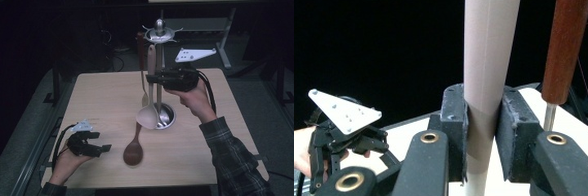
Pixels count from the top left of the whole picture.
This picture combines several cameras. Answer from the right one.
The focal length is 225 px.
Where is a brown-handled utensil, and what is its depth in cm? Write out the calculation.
Location: (571, 29)
Edge pixels: (550, 41), (579, 47)
Size in pixels = sqrt((579 - 550)**2 + (47 - 41)**2) = 30 px
Physical size ~ 1.8 cm
Depth = focal length * physical size / size in pixels = 225 * 1.8 / 30 = 13.5 cm
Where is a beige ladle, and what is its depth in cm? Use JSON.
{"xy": [489, 39], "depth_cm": 7.0}
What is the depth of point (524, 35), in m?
1.329
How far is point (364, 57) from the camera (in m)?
1.032
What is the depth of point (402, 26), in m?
1.034
